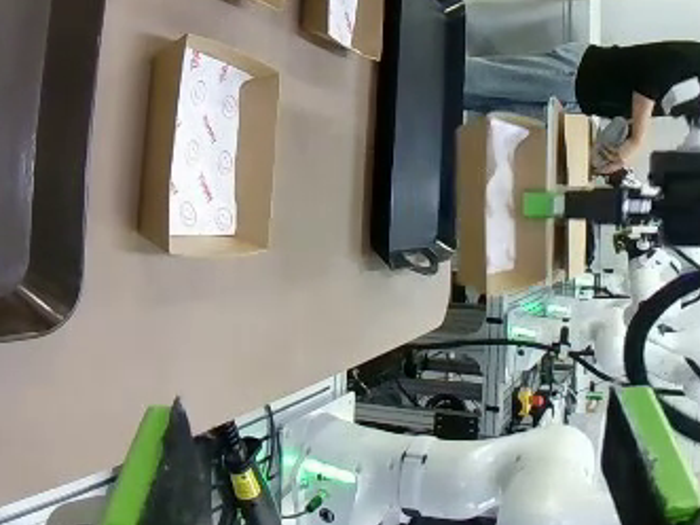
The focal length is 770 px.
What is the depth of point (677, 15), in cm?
427.6
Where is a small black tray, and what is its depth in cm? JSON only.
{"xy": [415, 180], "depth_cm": 99.6}
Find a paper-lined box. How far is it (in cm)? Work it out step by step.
Position in the image: (208, 170)
Opposite edges: (203, 254), (216, 43)
Apparent size = √((216 − 203)² + (254 − 43)²) = 211 px
Physical size ≈ 15.5 cm
Distance = focal length × physical size / apparent size = 770 × 15.5 / 211 = 56.6 cm
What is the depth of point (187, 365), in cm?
52.9
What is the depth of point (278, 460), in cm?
92.5
